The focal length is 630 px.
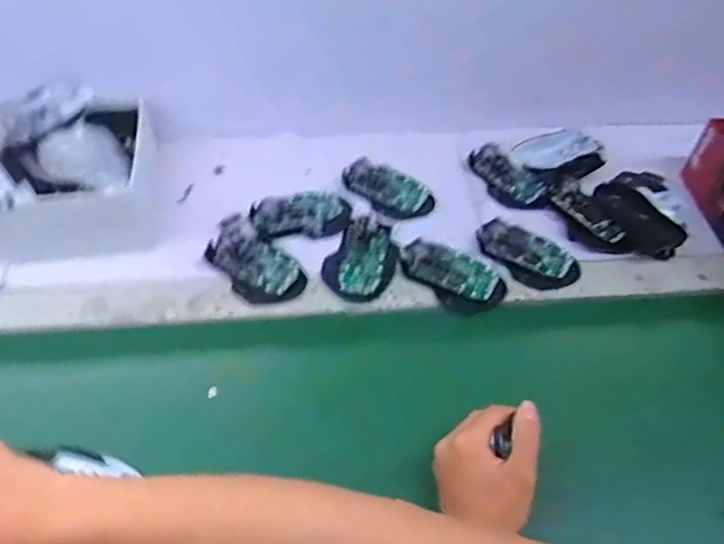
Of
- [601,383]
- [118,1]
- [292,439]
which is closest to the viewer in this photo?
[292,439]

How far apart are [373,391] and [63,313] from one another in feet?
1.035

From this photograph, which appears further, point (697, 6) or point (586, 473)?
point (697, 6)

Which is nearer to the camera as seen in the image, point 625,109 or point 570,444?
point 570,444

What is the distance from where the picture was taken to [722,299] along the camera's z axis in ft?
2.166

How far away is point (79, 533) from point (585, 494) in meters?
0.524

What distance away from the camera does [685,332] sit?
2.070 ft

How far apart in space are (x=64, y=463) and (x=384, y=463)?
288mm

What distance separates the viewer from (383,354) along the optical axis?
615 mm

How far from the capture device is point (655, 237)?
2.277 ft

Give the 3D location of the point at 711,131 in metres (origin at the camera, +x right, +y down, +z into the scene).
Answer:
(0.403, -0.162, 0.728)

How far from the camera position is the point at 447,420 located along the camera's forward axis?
643 millimetres

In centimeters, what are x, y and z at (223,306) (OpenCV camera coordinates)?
(-13.9, 3.5, 63.5)

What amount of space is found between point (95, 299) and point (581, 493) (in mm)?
559

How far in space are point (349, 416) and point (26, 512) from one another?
286 millimetres

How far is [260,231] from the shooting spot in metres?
0.695

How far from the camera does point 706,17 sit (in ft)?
2.965

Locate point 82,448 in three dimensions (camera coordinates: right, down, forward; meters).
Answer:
(-0.235, 0.148, 0.530)

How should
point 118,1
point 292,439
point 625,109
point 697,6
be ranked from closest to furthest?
point 292,439, point 118,1, point 697,6, point 625,109

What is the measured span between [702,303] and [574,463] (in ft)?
0.719

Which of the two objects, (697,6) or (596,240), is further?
(697,6)

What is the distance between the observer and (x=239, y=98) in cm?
85.3

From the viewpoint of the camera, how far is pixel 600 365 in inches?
26.50
